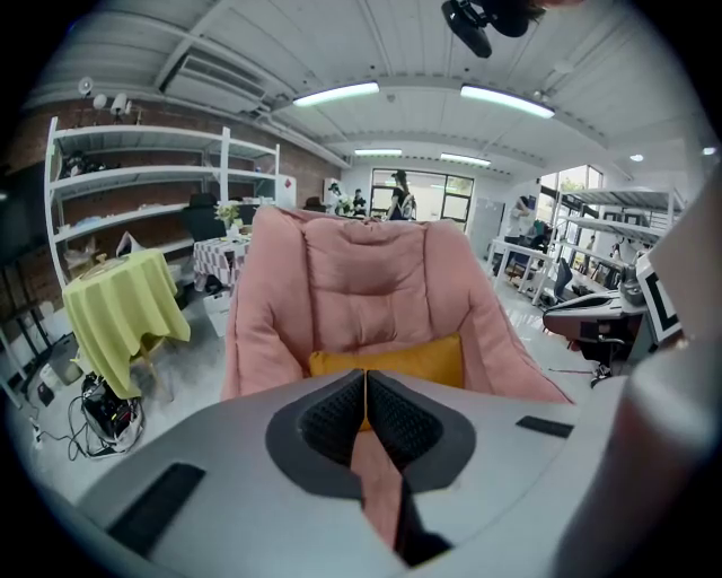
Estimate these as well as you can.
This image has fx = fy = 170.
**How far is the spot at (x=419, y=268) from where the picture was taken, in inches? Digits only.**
20

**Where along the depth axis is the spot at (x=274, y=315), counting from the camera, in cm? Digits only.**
30

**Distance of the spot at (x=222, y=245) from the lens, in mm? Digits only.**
919

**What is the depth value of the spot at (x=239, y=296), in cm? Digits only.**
27

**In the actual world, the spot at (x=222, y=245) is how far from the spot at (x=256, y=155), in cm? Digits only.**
237

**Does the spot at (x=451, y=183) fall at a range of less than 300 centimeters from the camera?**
No.

